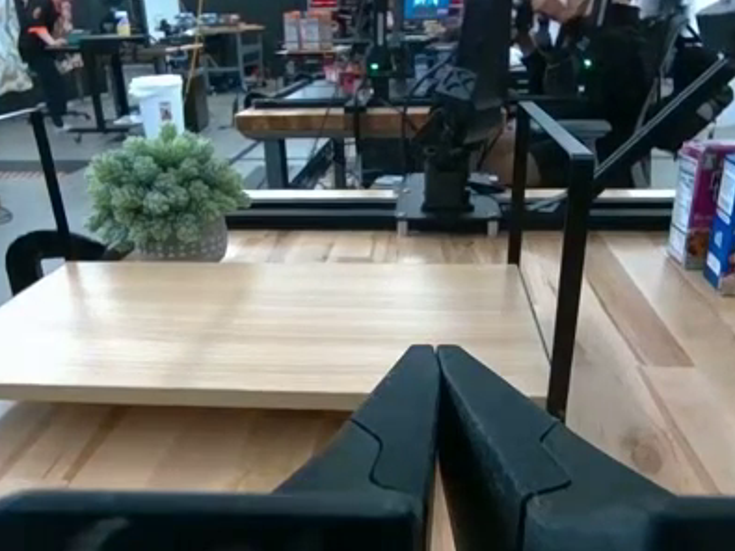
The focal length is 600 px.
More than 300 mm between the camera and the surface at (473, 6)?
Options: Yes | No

Yes

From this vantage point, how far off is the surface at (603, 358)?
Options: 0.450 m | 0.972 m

0.450 m

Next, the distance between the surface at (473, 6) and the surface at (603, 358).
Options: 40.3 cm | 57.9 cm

40.3 cm

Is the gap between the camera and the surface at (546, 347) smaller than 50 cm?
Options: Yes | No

Yes

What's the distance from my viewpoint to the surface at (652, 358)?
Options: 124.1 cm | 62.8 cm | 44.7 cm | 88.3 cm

44.7 cm

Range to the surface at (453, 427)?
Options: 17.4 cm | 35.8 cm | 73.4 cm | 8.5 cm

8.5 cm

